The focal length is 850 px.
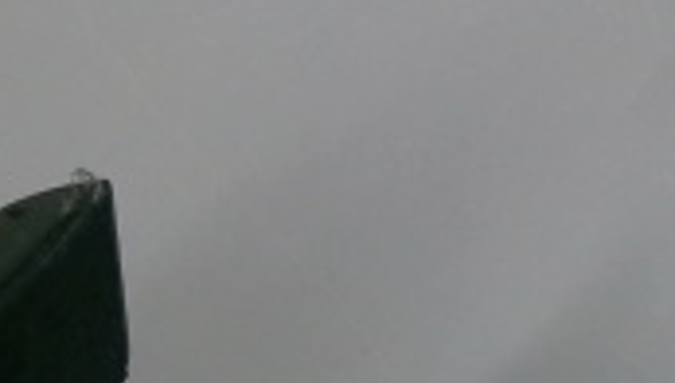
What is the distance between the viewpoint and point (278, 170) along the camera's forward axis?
0.664 ft

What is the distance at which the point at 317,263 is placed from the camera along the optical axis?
0.603ft

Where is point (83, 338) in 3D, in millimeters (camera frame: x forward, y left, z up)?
(87, 25, -15)

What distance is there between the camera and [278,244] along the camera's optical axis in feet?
0.622

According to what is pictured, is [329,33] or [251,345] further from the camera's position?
[329,33]

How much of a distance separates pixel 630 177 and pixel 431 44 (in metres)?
0.064

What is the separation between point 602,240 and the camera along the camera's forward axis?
17.0 centimetres

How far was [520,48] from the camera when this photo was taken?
206 mm

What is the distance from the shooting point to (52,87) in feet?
0.787

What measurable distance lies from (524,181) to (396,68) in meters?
0.049

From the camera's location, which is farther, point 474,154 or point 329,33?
point 329,33

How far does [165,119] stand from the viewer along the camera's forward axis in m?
0.222

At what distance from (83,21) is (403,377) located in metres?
0.153

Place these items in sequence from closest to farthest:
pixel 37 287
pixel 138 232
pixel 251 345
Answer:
pixel 37 287 → pixel 251 345 → pixel 138 232

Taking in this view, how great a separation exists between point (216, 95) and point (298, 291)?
0.066 m

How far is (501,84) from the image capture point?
20.1cm

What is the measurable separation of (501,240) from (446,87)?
1.81 inches

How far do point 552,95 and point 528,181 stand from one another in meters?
0.025

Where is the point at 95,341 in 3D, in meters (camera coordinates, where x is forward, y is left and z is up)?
(0.090, 0.025, -0.015)

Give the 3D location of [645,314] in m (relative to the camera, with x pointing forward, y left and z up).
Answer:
(0.158, -0.059, -0.023)

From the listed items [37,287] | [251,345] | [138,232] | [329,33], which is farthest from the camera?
[329,33]

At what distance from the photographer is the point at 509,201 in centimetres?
18.1
